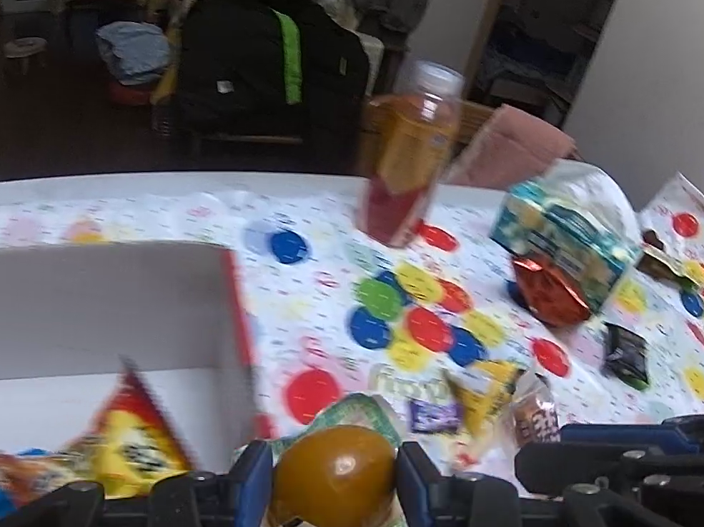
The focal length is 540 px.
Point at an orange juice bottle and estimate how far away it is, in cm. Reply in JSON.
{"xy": [422, 121], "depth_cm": 44.9}
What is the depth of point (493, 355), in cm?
45.4
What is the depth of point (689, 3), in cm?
78.1
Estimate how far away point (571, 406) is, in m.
0.428
